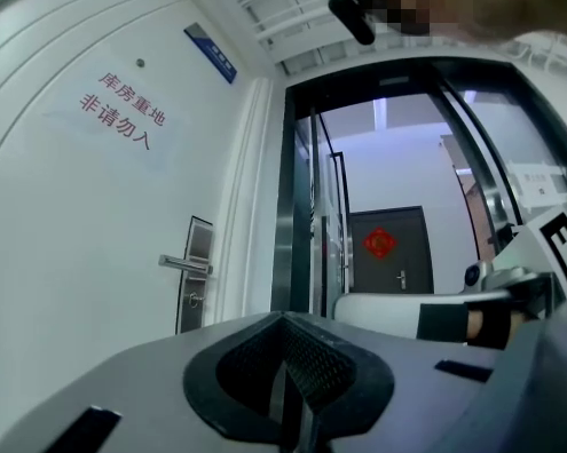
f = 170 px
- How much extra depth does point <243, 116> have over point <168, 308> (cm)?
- 31.1 centimetres
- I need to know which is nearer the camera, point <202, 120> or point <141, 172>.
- Point <141, 172>
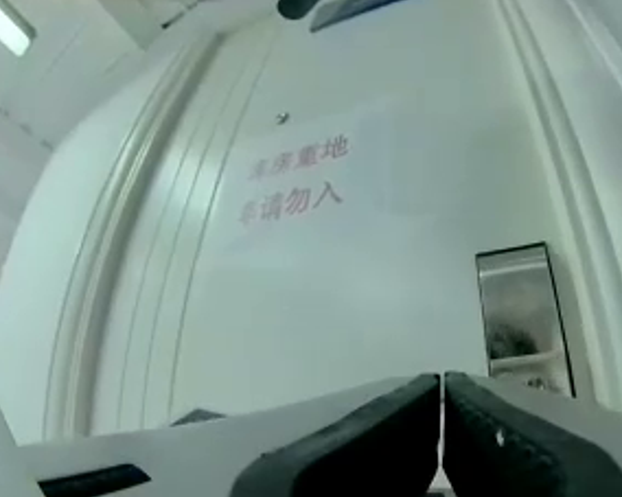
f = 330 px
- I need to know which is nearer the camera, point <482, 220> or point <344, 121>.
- Point <482, 220>
